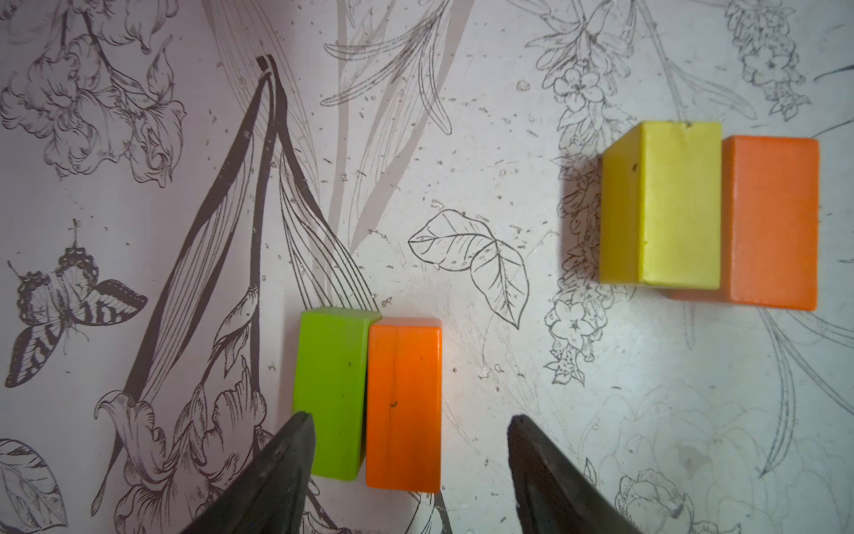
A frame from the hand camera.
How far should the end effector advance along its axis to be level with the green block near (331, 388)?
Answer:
I'd say 0.025 meters.
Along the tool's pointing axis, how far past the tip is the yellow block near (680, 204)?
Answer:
0.047 meters along the approach axis.
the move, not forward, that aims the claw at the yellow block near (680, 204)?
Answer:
Shift it 0.101 meters to the right and 0.055 meters up.
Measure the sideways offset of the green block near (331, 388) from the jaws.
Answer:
For the green block near (331, 388): 0.034 meters to the left.
